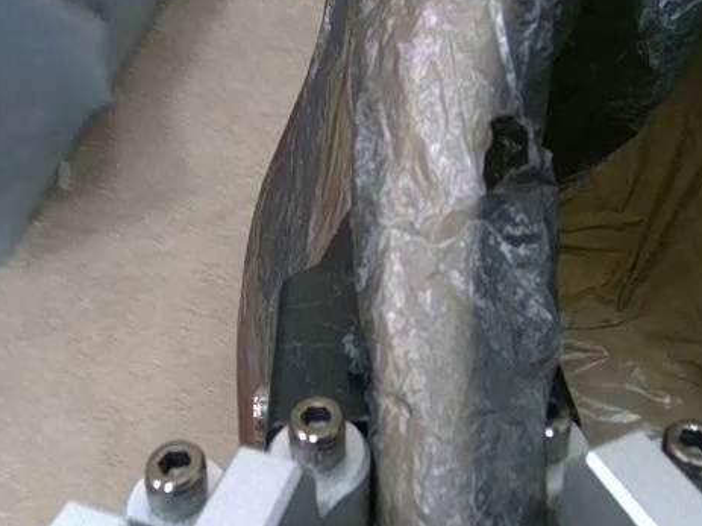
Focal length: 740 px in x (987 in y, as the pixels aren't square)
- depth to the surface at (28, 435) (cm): 53.4
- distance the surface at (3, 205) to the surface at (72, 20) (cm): 13.1
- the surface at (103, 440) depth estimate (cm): 53.9
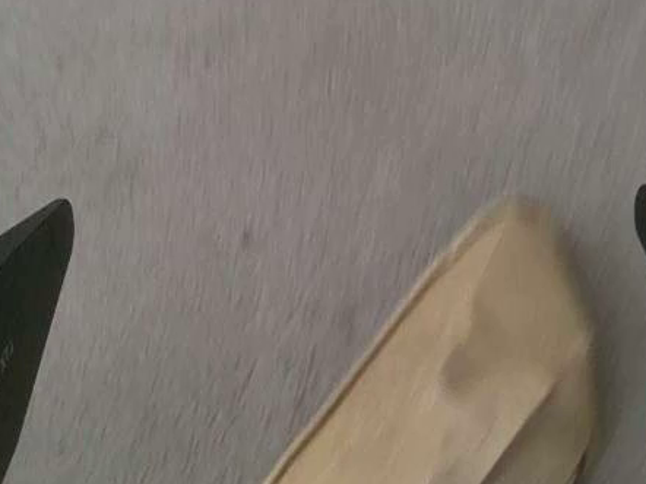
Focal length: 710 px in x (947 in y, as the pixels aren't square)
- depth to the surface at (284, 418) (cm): 33.2
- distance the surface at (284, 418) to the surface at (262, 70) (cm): 14.7
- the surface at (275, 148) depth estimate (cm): 37.5
